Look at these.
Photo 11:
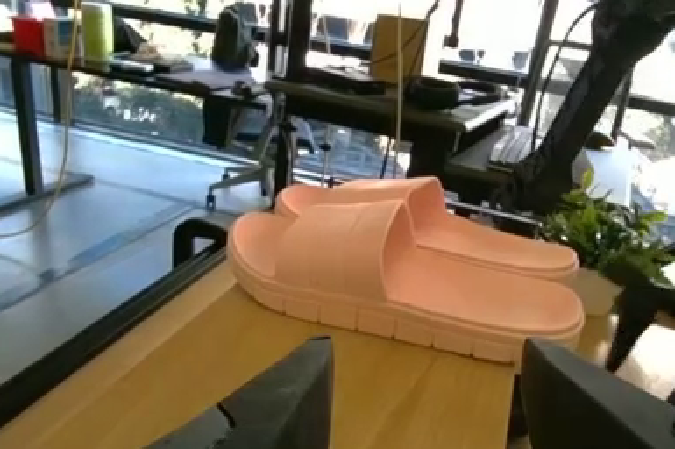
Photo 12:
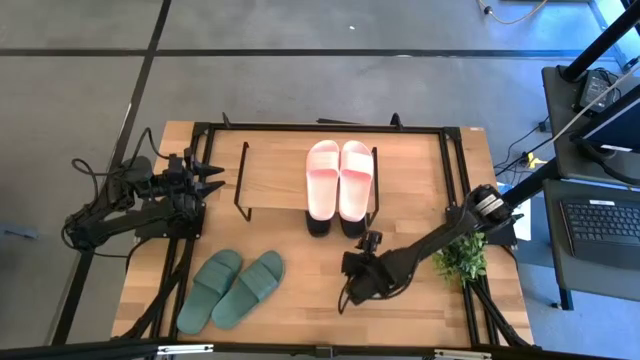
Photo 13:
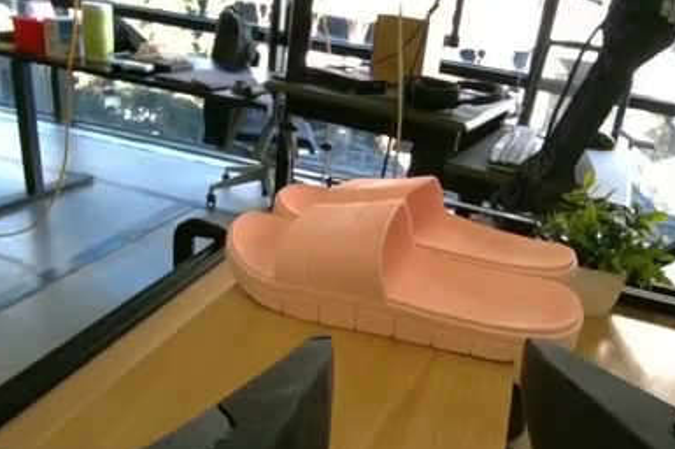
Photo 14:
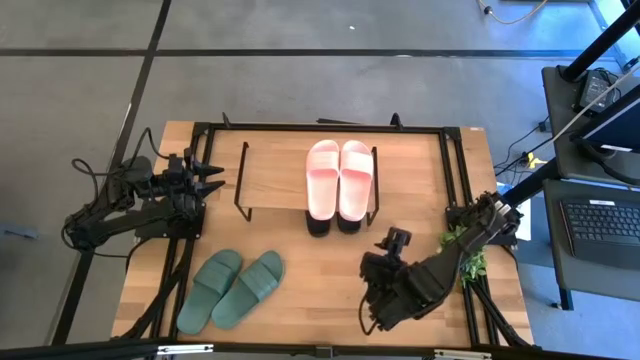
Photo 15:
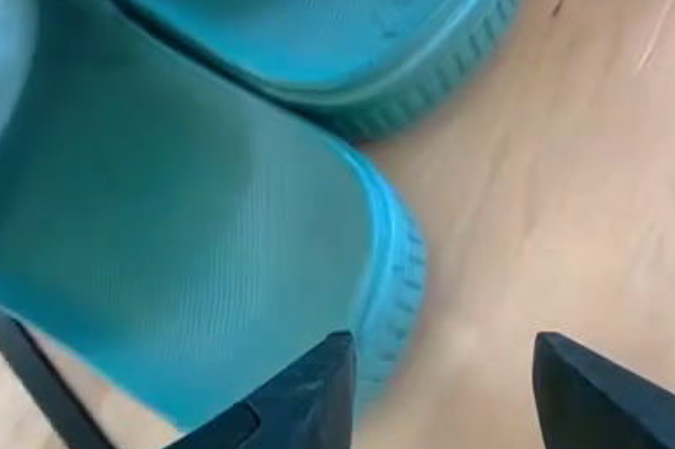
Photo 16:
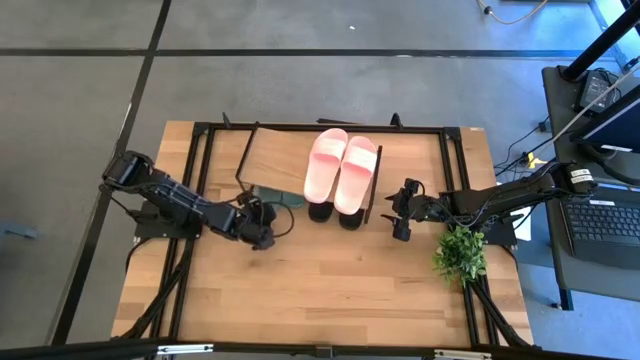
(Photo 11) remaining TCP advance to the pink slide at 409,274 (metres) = 0.25
